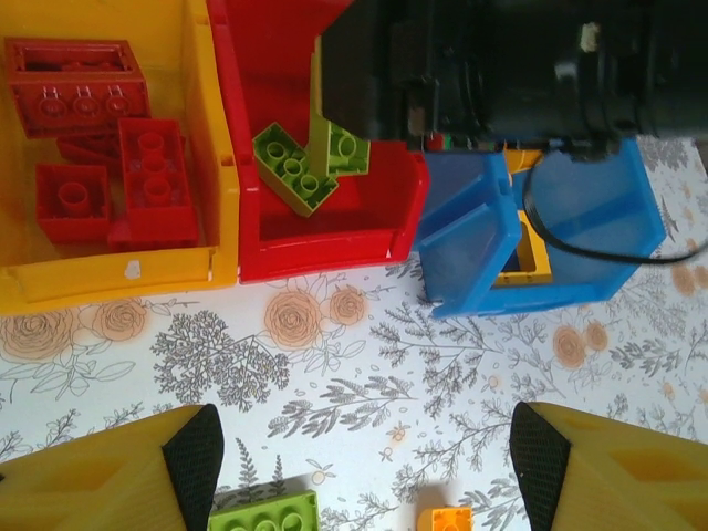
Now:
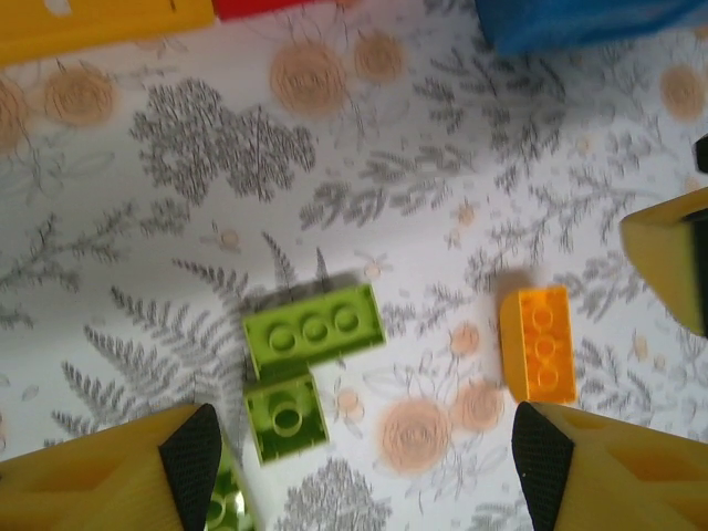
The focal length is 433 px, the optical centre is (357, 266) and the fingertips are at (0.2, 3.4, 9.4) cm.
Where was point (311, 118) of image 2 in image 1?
[290, 348]
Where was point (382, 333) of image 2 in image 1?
out of view
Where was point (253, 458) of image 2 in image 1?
out of view
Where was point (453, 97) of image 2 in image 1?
[399, 339]
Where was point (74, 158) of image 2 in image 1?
[104, 365]
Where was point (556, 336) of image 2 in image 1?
out of view
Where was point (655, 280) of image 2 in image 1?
out of view
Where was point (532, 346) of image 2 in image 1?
out of view
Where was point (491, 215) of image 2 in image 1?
[419, 435]
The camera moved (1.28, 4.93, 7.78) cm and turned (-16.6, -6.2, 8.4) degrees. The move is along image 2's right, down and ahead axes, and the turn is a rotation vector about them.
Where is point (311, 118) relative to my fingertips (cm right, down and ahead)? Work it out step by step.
Same point in image 1: (290, 348)
Lens distortion: small
Corrected for the turn = (290, 348) rotated by (16.6, 6.2, -8.4) degrees = (341, 227)
Parallax in y = 227 - 118 = 109 px
Pixels from centre = 227 - 266 = -39 px
Depth = (focal length * move down - pixels from centre * move ahead) / parallax = (433 * 4.93 - (-39) * 7.78) / 109 = (2134.69 - (-303.42)) / 109 = 2438.11 / 109 = 22.4 cm
Right of the camera = (x - centre x) * depth / focal length = (311 - 357) * 22.4 / 433 = -2.4 cm
Down from the camera = (y - centre y) * depth / focal length = (118 - 266) * 22.4 / 433 = -7.7 cm
Offset = (right, down, depth) - fingertips = (-2.4, -7.7, 22.4) - (0.2, 3.4, 9.4) = (-2.6, -11.1, 13.0) cm
Between the fingers? no
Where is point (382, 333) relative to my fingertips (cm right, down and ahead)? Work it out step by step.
Same point in image 1: out of view, so can't triangulate
Depth ≈ 21.1 cm
Right of the camera = (x - centre x) * depth / focal length = (382 - 357) * 21.1 / 433 = 1.2 cm
Down from the camera = (y - centre y) * depth / focal length = (333 - 266) * 21.1 / 433 = 3.3 cm
Offset = (right, down, depth) - fingertips = (1.2, 3.3, 21.1) - (0.2, 3.4, 9.4) = (1.0, -0.1, 11.7) cm
Between the fingers? no
